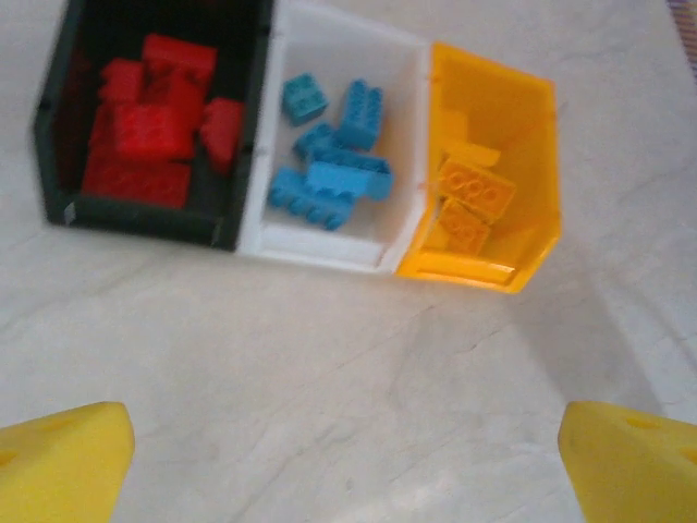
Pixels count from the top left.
How far away from the viewer does the yellow-orange plastic bin near (463,267) sit?
A: 0.35m
B: 0.53m
C: 0.23m
A
Estimate depth: the white plastic bin near (316,248).
A: 0.31m
B: 0.15m
A
Between the small black plastic bin near (153,218) and the spot at (404,440), what's closest to the camera?
A: the spot at (404,440)
B: the small black plastic bin near (153,218)
B
Is the pale marbled worktop near (327,360) nearer the camera than the spot at (124,422), or is it the reverse?
A: the spot at (124,422)
B: the pale marbled worktop near (327,360)
A
is the spot at (196,379) closer than 0.6m to the camera
A: No
B: Yes
B
